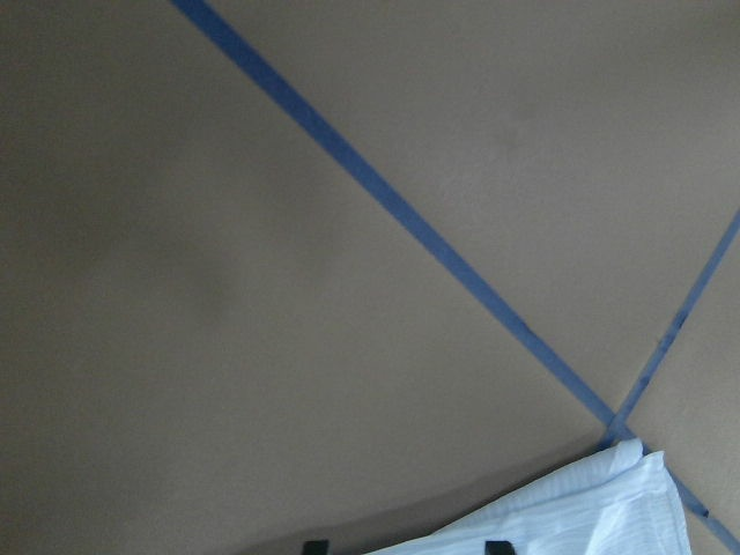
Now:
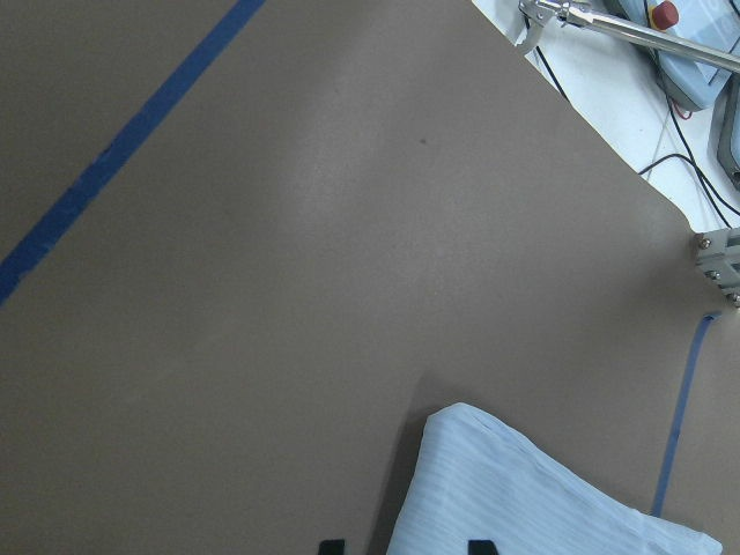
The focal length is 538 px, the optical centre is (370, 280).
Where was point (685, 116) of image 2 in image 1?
out of view
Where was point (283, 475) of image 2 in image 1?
out of view
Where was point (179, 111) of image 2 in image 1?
out of view
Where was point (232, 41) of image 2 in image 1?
out of view
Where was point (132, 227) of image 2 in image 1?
out of view
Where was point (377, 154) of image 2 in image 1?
out of view
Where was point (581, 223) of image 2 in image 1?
out of view
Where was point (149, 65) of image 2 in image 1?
out of view
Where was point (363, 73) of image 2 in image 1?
out of view
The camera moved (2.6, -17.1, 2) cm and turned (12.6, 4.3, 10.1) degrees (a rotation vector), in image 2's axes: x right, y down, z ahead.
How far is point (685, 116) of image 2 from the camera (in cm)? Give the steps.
Match in image 1: out of view, so can't triangulate
Depth by eye ~ 66.6 cm
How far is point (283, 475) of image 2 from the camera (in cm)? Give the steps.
Match in image 1: out of view, so can't triangulate
Depth by eye ~ 24.7 cm
